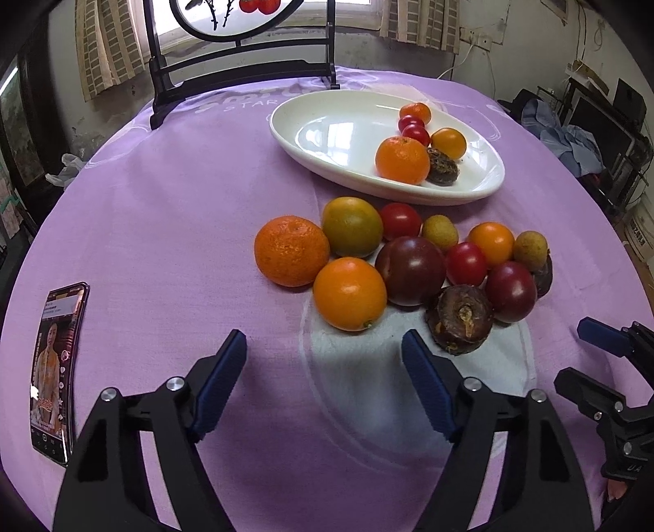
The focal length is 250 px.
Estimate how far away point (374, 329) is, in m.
0.136
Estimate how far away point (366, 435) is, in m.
0.102
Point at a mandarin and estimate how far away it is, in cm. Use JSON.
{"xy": [291, 248], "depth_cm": 12.9}
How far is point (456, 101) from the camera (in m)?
0.369
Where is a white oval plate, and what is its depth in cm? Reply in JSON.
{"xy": [332, 131], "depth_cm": 25.7}
